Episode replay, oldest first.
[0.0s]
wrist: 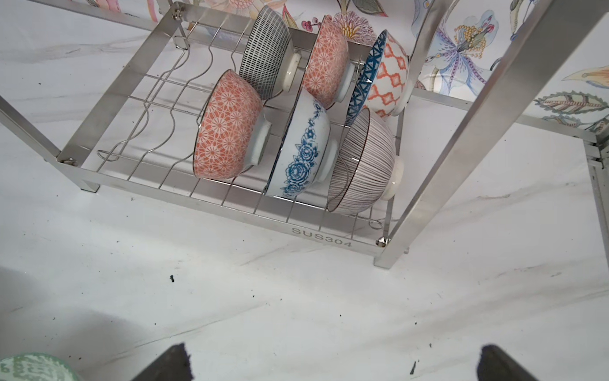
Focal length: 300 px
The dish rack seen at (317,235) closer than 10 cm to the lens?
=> no
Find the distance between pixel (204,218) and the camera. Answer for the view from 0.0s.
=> I'd estimate 38.4 cm.
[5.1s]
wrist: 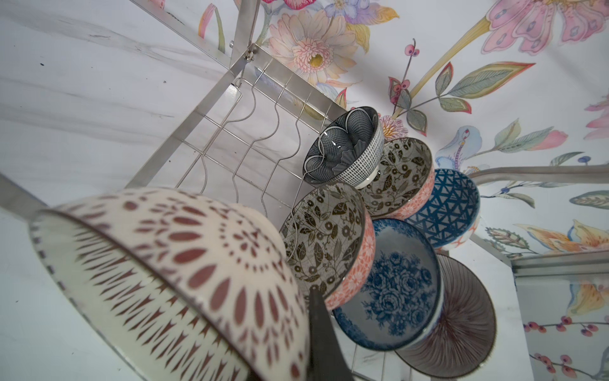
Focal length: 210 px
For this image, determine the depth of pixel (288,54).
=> Approximately 35.2 cm.
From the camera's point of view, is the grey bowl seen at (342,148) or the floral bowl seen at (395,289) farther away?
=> The grey bowl is further away.
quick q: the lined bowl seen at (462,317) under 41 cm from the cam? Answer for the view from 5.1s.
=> yes
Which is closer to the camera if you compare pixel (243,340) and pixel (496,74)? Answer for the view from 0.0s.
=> That's pixel (496,74).
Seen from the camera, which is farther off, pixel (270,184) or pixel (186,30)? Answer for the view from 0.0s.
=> The more distant is pixel (186,30).
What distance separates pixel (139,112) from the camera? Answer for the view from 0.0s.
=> It's about 46.3 cm away.
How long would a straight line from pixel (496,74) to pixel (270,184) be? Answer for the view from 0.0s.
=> They're about 21.2 cm apart.
